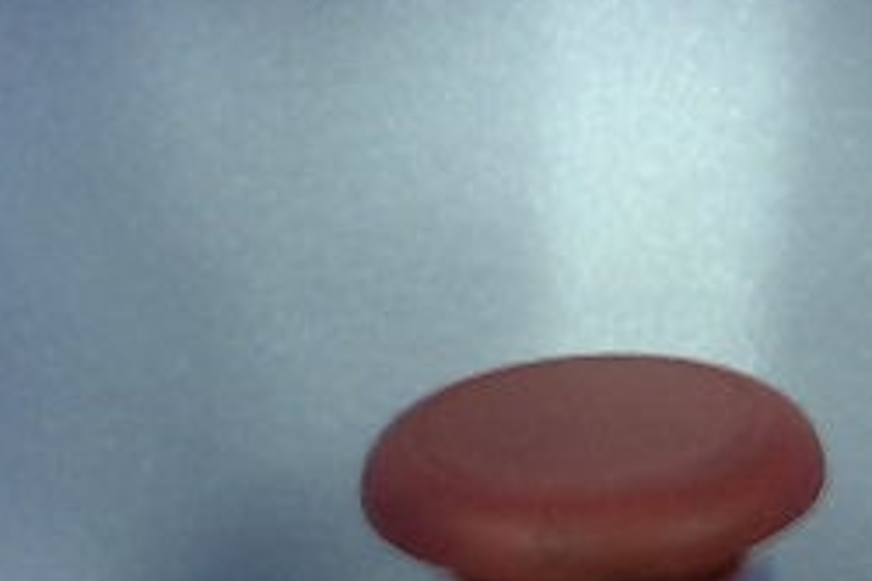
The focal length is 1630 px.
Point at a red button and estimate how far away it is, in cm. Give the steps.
Pixel: (593, 488)
Edges: (365, 491), (817, 491)
Size in the image = 817 - 365 = 452 px
Actual size ~ 4.0 cm
Depth = focal length * actual size / size in the image = 1630 * 4.0 / 452 = 14.4 cm
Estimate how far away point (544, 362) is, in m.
0.159
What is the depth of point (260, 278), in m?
0.167
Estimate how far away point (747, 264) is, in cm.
17.0
